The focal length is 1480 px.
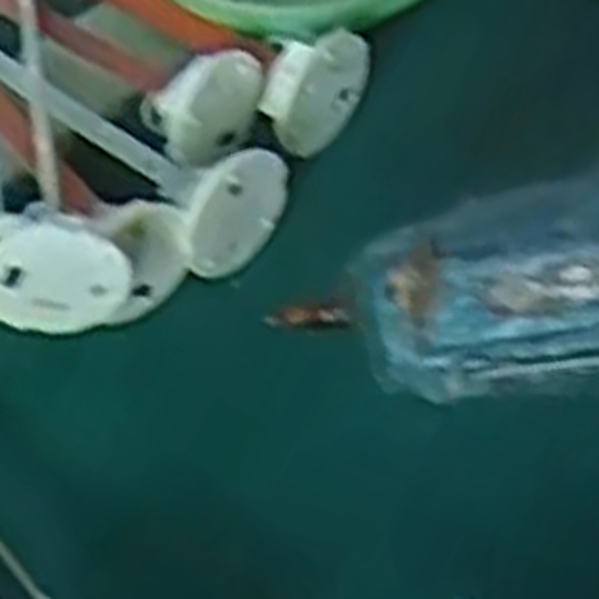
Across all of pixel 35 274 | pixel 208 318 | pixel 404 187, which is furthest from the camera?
pixel 404 187

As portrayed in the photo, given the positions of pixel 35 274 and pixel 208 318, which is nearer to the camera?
pixel 35 274

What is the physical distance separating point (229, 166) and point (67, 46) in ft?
0.297

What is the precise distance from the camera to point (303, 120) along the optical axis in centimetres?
44.3

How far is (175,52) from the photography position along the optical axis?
46.9 cm

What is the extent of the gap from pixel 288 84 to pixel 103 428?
115 mm

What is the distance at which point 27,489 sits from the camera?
38.8 cm

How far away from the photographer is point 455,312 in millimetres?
351

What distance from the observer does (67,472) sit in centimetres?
40.0

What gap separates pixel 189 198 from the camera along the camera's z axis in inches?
16.15

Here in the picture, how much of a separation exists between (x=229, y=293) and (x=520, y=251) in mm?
108

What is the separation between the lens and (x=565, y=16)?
0.518m

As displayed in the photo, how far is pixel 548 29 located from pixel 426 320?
19.8 cm

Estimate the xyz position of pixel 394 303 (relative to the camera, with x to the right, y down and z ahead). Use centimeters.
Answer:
(2.2, 0.1, 35.6)

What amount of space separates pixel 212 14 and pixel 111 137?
0.174ft

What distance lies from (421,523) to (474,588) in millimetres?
21

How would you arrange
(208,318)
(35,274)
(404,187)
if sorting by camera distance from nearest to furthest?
(35,274)
(208,318)
(404,187)

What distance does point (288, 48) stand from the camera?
0.453 metres

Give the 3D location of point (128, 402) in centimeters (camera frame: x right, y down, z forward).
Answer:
(-4.8, 2.9, 41.3)

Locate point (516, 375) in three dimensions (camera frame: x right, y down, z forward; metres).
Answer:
(0.050, 0.018, 0.350)

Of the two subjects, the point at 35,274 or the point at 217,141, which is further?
the point at 217,141

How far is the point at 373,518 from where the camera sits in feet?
1.295
